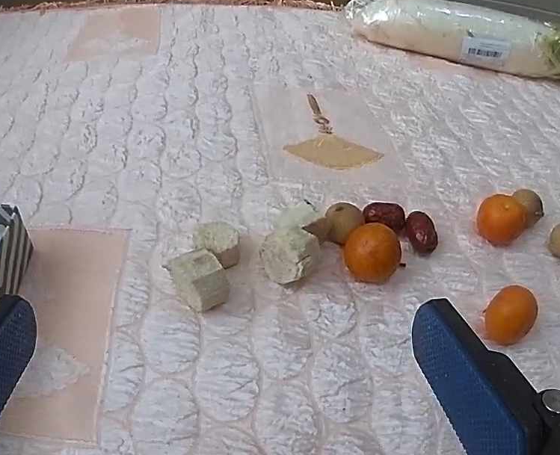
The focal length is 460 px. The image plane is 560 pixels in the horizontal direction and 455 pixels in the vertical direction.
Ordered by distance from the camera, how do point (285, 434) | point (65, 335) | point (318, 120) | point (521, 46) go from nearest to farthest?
point (285, 434), point (65, 335), point (318, 120), point (521, 46)

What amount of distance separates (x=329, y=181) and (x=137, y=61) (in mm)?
244

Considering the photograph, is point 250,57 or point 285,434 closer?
point 285,434

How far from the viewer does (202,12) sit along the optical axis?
1.712 ft

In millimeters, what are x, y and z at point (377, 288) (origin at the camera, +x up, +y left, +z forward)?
(-36, -57, 260)

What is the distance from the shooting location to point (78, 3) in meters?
0.540

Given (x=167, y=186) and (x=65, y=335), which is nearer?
(x=65, y=335)

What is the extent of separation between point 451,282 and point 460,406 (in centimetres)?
18.9

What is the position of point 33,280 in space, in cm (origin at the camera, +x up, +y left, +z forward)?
(-3.3, 13.9, 23.4)

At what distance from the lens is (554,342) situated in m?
0.238

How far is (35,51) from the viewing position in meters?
0.437

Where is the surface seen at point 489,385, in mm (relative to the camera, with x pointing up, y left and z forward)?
(-31, -41, 78)

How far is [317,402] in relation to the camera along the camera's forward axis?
0.685 ft

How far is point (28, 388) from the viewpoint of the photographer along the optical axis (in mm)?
191

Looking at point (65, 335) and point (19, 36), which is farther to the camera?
point (19, 36)

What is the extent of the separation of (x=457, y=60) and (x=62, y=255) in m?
0.454

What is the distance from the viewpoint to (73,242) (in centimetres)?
25.8

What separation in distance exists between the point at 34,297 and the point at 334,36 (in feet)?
1.429

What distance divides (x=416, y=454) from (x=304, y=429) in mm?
55

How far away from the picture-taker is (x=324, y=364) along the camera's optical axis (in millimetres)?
224

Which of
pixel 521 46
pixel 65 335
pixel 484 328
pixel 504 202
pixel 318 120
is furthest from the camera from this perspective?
pixel 521 46

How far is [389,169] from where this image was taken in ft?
1.115

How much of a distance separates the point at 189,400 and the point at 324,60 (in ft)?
1.213
